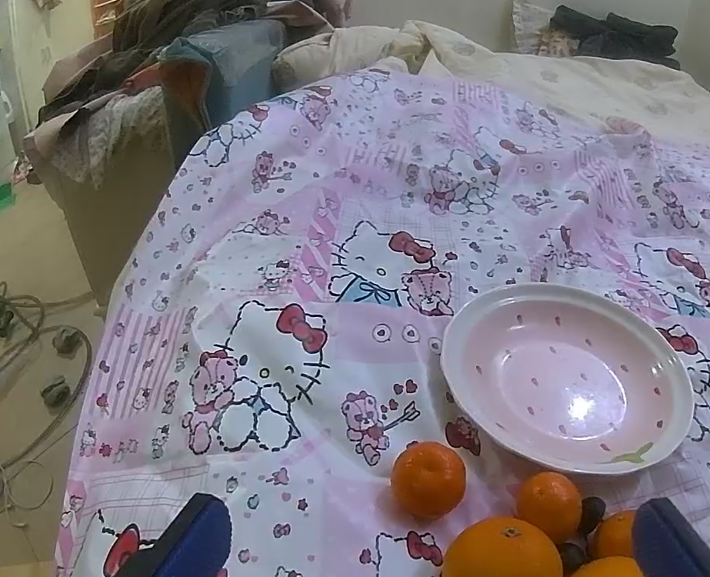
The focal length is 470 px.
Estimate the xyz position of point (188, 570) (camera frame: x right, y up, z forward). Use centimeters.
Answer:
(-3.6, -5.5, 8.0)

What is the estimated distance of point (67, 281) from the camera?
132.0 centimetres

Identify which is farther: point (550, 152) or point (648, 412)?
point (550, 152)

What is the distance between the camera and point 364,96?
28.31 inches

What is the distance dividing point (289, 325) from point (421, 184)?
0.269 metres

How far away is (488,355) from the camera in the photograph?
0.358m

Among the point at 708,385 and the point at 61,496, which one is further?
the point at 61,496

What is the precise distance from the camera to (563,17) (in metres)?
1.361

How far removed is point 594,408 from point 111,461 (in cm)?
36.3

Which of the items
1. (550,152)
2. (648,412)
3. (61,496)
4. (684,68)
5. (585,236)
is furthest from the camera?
(684,68)

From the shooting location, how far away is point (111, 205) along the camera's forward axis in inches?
31.26

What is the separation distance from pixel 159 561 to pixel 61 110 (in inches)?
38.98

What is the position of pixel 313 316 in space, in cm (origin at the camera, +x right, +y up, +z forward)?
(-3.2, -2.1, 36.9)

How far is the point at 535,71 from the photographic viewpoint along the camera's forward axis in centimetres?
120.4

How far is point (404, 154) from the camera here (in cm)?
57.9

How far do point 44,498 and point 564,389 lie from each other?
0.958m

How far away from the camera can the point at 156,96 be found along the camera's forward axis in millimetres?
694

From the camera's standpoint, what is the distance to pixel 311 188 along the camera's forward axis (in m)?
0.499

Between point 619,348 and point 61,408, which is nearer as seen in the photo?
point 619,348

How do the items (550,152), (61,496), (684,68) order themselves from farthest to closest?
(684,68)
(61,496)
(550,152)

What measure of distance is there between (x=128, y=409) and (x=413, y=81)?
28.76 inches

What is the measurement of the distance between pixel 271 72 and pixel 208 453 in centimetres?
74.8

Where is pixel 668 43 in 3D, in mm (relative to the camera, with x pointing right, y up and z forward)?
(1039, 933, 1248)
